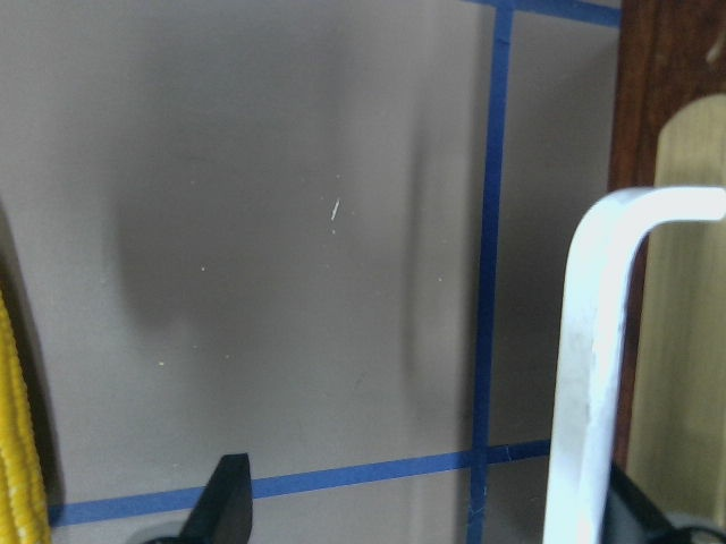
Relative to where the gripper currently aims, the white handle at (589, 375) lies two inches to the right and one inch up.
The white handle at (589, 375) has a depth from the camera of five inches.
